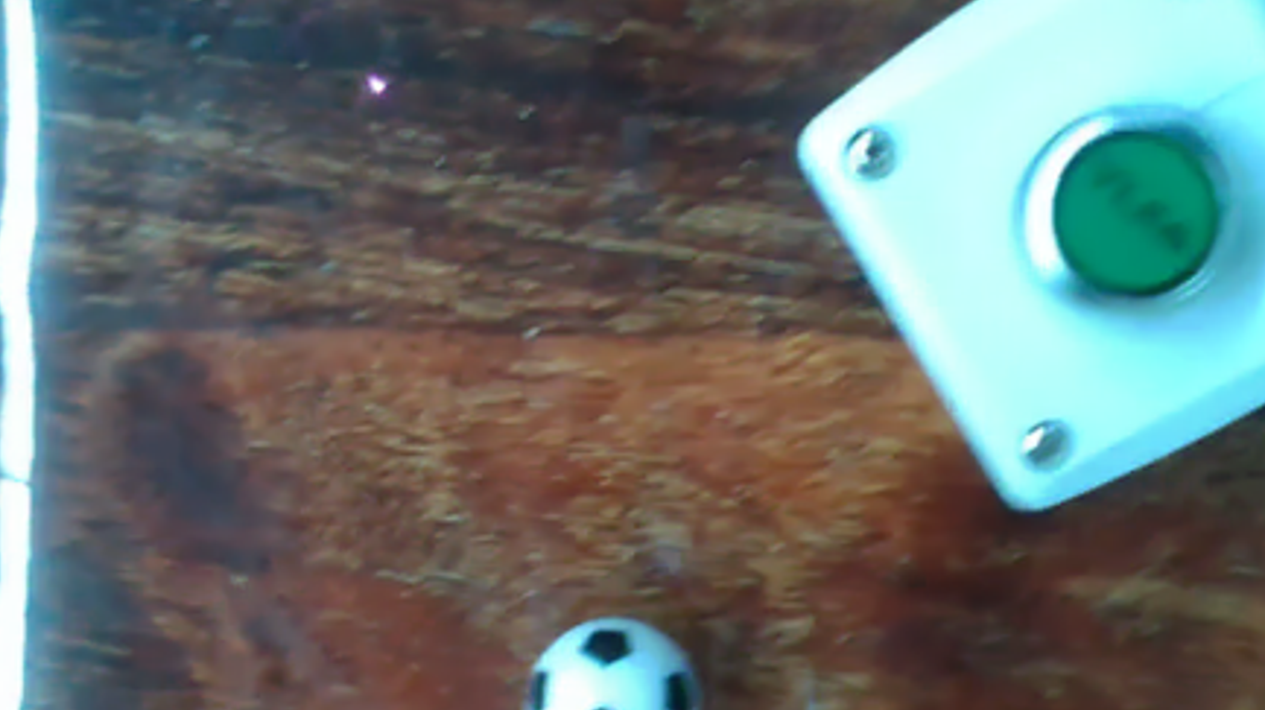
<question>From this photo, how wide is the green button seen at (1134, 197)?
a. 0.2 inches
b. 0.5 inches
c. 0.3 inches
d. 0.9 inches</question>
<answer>d</answer>
